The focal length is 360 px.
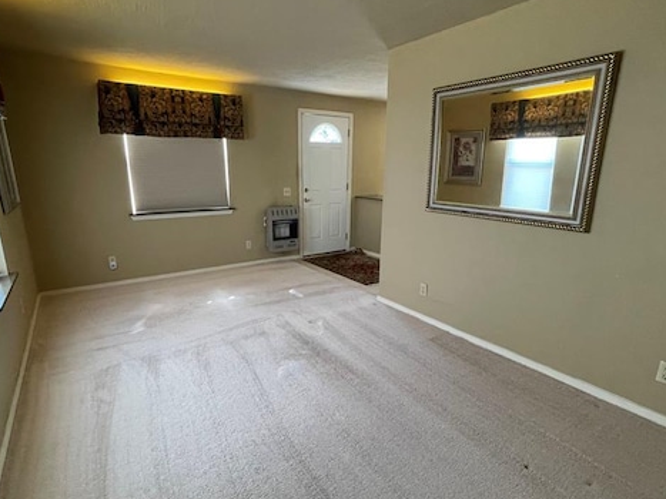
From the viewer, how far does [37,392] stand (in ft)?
6.86

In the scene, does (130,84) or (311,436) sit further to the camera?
(130,84)

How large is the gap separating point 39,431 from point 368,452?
5.44 feet

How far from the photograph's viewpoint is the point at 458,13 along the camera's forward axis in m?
2.39

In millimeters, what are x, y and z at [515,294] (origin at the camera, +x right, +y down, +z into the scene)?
(1248, 312, 2487)

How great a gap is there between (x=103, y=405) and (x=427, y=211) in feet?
8.52

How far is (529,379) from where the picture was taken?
2306 millimetres

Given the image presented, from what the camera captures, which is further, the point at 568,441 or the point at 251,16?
the point at 251,16

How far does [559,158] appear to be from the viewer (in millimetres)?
2195

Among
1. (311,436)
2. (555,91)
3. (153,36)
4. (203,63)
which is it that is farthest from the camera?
(203,63)

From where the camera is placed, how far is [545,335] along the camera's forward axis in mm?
2361

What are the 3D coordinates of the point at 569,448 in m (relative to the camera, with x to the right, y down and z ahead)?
(1.15, 0.97, 1.75)

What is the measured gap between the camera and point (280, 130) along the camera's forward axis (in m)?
4.84

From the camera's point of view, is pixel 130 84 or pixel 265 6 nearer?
pixel 265 6

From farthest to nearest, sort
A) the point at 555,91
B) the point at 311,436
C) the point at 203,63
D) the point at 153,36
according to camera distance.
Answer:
the point at 203,63
the point at 153,36
the point at 555,91
the point at 311,436

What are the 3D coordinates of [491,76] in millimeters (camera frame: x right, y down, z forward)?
(1051, -1149, 2451)

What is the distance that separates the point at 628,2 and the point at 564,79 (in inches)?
15.5

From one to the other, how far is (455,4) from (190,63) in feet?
8.28

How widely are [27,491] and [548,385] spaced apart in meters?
2.73

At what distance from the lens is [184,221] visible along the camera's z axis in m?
4.38

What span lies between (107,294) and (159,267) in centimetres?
66

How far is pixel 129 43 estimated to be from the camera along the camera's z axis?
300 centimetres

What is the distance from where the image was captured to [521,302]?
2.46 metres
